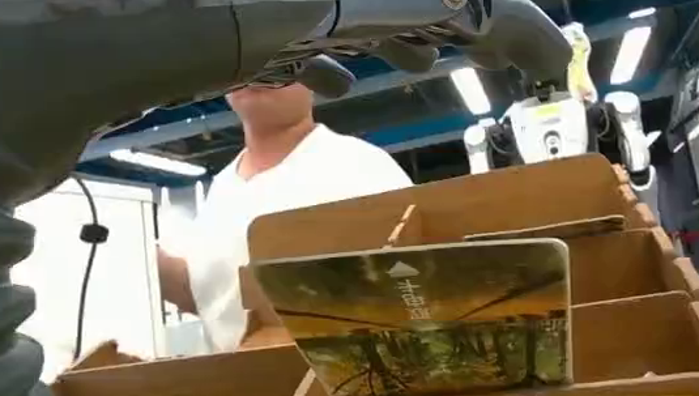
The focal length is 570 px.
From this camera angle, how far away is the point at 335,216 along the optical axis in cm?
29.8

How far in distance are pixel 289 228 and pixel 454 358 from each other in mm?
198

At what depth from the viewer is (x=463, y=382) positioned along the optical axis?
0.121 metres

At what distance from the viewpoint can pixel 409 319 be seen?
0.106 meters

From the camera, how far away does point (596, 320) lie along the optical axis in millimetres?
142

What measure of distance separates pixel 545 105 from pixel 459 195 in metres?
1.681

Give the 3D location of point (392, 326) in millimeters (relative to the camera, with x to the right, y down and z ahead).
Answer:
(8, 24, 108)

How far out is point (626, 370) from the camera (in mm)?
140

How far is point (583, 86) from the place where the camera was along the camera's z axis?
1772 mm

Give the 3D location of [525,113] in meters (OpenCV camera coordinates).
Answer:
(0.588, -0.283, 1.842)

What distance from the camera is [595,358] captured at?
14.3 cm

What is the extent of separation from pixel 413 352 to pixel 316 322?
0.069 ft

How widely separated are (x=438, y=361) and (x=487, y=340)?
13 millimetres

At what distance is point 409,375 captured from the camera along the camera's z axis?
0.398 feet

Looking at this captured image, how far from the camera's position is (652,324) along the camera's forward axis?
138 mm

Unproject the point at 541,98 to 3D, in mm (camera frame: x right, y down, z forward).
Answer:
(645, -333, 1850)

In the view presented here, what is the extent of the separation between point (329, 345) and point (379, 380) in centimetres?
1.7
